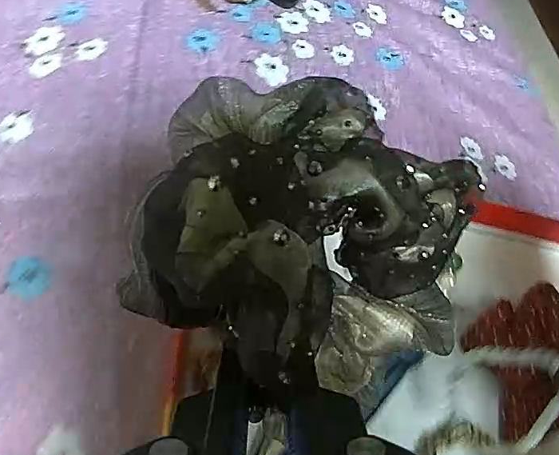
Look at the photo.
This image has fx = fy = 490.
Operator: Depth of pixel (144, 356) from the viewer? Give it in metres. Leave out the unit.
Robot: 0.217
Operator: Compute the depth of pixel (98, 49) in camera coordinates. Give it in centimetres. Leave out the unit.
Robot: 28.3
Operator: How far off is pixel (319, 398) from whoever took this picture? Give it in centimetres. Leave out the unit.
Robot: 9.3
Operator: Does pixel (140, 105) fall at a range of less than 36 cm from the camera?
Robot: Yep.
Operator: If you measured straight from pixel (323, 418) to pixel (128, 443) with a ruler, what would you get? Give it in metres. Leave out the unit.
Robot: 0.145
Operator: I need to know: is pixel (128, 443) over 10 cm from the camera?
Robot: Yep.
